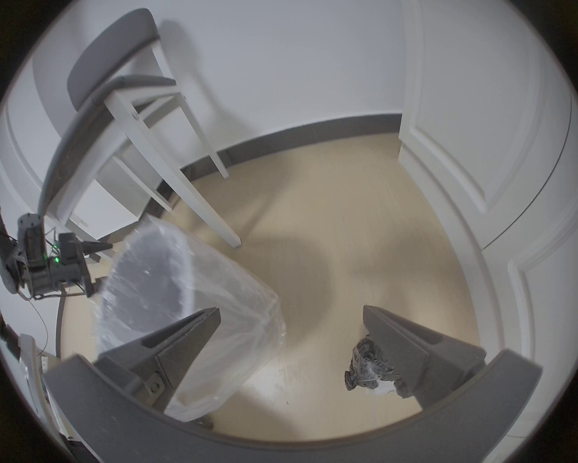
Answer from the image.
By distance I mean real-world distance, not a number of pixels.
Straight-line distance, pixel [295, 200] to pixel [295, 282]: 0.24 m.
Given pixel [295, 282] and pixel [274, 139], the farther one from the lens is pixel [274, 139].
In this photo, of pixel [379, 270] and pixel [295, 200], the more distant one is pixel [295, 200].
Between pixel [308, 298] and pixel [184, 211], the lens is nearest to pixel [308, 298].
The direct distance between pixel [324, 282] and pixel [379, 270] works out to 0.12 m.
Taking depth into account, pixel [308, 298] and pixel [184, 211] are 0.62 m apart.
As far as I can tell, pixel [324, 282] is 0.32 m from the camera.
